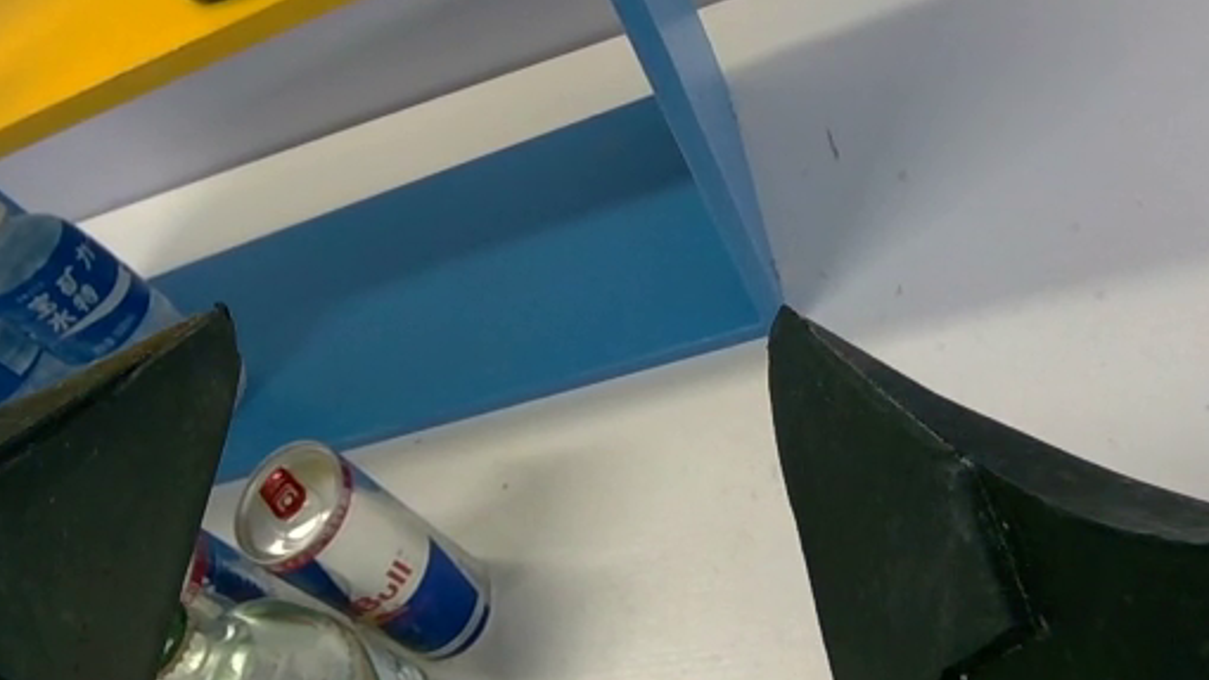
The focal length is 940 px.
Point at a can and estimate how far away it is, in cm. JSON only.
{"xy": [318, 524], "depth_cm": 36.0}
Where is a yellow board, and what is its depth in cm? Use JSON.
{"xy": [62, 27], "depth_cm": 40.5}
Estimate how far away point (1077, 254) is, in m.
0.44
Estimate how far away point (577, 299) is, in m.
0.54
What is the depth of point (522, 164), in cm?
63.1
